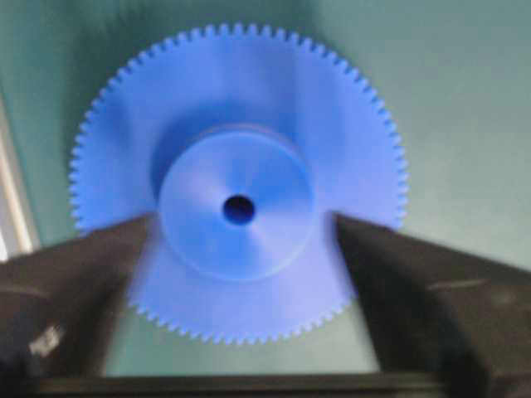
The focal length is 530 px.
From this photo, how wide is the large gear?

roughly 99 mm

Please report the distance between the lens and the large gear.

roughly 187 mm

